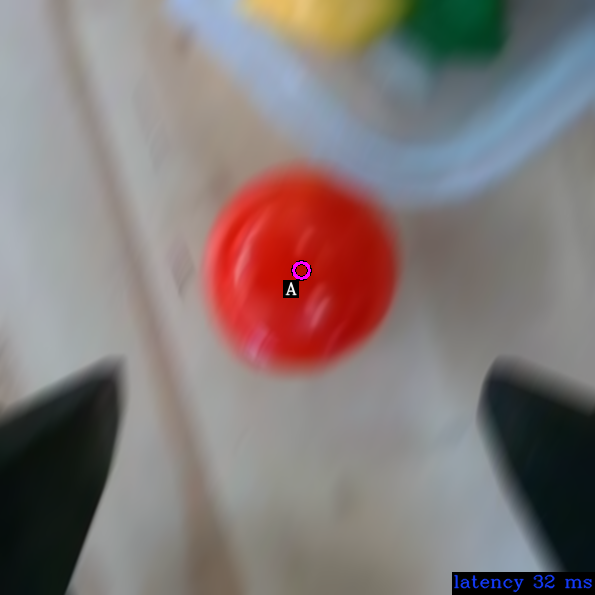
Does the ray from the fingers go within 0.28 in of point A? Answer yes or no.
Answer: No.
